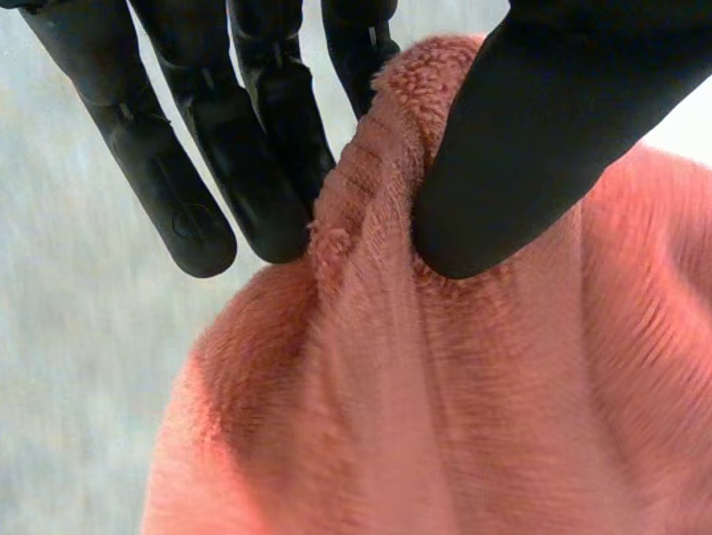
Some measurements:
How far is the spot at (x=82, y=330) away from the spot at (x=184, y=298)?
[a] 13.5cm [b] 9.0cm
b

Distance of the spot at (x=1, y=461) from the lens?
[a] 189.0cm [b] 397.5cm [c] 42.7cm [d] 89.9cm
c

Can you tell how far the spot at (x=234, y=289) is from the camera?
[a] 48.4cm [b] 92.6cm
a

How far off is the spot at (x=50, y=344) from whoever took this picture?
[a] 43.8cm [b] 73.0cm
a

Depth estimate for the spot at (x=184, y=298), please.
[a] 47.0cm [b] 22.7cm
a

i need the depth for the spot at (x=52, y=379)
[a] 25.3cm [b] 14.6cm [c] 43.9cm
c

what is distance between the spot at (x=234, y=289) and the spot at (x=1, y=461)
[a] 50.2cm [b] 24.1cm
b

Check whether the distance from the camera to the spot at (x=32, y=246) is below 80cm.
[a] No [b] Yes
b

